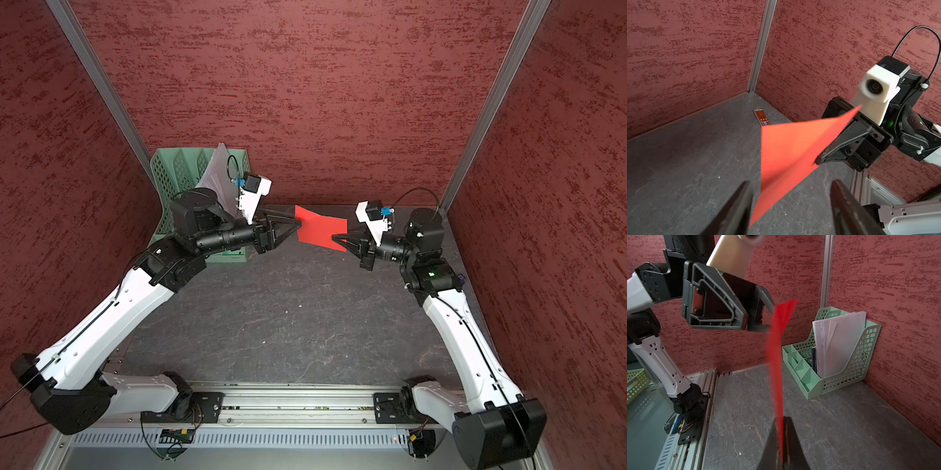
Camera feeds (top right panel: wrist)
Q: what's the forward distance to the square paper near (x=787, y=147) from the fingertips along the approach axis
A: 14 millimeters
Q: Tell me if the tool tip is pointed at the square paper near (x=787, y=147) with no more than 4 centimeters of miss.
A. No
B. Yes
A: B
